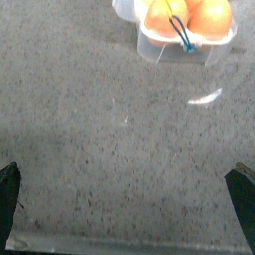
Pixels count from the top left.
Q: For the next grasp on the box @ (165, 52), shift left or shift right?
A: right
Q: How much more forward travel do the fingers need to be level with the box @ (165, 52)? Give it in centimeters.
A: 18.3 cm
